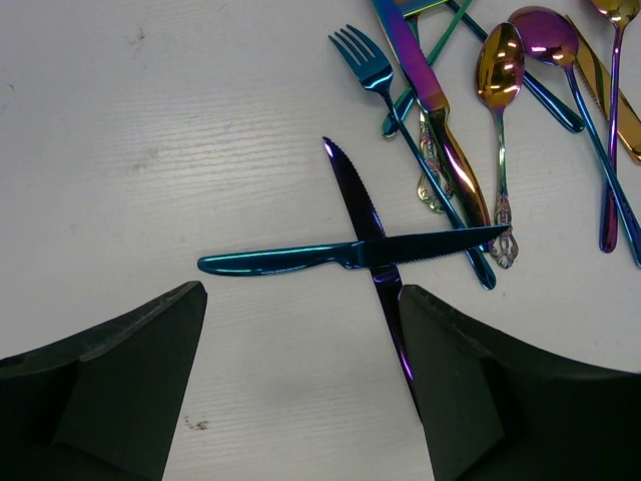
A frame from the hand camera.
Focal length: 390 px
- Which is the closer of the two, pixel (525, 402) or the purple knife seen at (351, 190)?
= pixel (525, 402)
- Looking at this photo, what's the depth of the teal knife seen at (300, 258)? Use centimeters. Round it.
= 27
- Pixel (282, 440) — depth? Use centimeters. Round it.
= 27
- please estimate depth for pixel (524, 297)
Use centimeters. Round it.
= 28
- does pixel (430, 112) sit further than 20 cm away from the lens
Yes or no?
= yes
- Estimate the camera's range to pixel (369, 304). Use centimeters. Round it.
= 27
